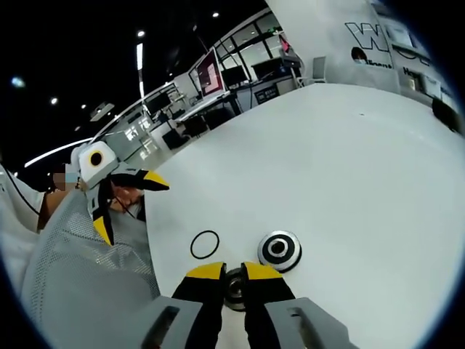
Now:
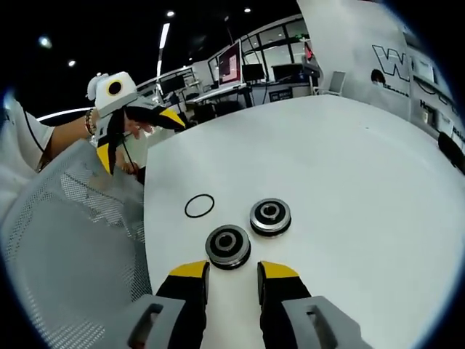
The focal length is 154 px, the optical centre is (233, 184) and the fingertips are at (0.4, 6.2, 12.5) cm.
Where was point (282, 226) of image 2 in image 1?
[293, 262]
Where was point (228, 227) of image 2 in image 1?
[237, 272]
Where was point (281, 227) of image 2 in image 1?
[293, 262]
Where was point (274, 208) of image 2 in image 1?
[282, 244]
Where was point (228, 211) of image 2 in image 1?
[235, 248]
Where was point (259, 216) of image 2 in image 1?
[268, 255]
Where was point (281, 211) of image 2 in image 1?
[290, 245]
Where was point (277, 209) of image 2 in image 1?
[285, 244]
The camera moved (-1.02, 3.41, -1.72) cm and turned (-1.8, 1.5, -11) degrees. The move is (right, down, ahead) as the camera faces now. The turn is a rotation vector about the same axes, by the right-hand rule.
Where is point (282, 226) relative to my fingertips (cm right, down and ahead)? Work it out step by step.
In image 1: (293, 262)
Lens distortion: too large to triangulate
Estimated depth: about 13.8 cm
Right of the camera: about 4.7 cm
Down from the camera: about 4.0 cm
Offset = (right, down, depth) - fingertips = (4.7, 4.0, 13.8) - (0.4, 6.2, 12.5) = (4.3, -2.2, 1.3) cm
Between the fingers? no
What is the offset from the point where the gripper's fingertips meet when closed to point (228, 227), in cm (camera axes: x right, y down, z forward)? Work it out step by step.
In image 1: (237, 272)
Lens distortion: too large to triangulate
Estimated depth: about 14.7 cm
Right of the camera = (x - centre x) * depth / focal length = (228 - 233) * 14.7 / 154 = -0.5 cm
Down from the camera = (y - centre y) * depth / focal length = (227 - 184) * 14.7 / 154 = 4.1 cm
Offset = (right, down, depth) - fingertips = (-0.5, 4.1, 14.7) - (0.4, 6.2, 12.5) = (-0.9, -2.1, 2.2) cm
Between the fingers? no
